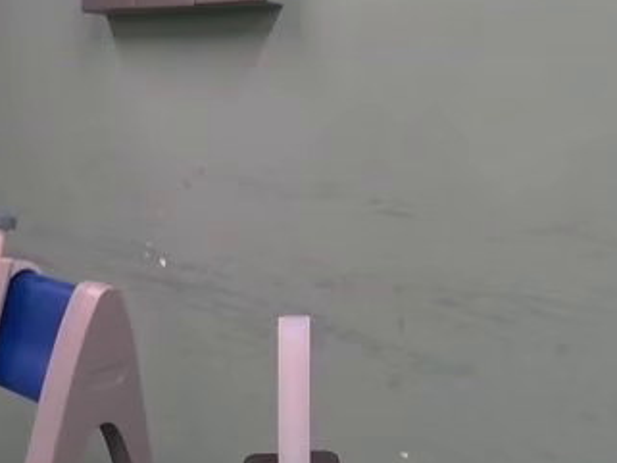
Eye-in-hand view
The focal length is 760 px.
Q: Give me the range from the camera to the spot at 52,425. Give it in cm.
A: 40.2 centimetres
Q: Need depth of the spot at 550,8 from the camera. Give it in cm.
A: 63.2 centimetres
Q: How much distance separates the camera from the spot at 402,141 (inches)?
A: 27.9 inches
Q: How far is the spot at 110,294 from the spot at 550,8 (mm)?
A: 436 millimetres
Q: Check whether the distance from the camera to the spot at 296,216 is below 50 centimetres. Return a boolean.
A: false
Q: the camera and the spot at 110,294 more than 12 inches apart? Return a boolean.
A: true
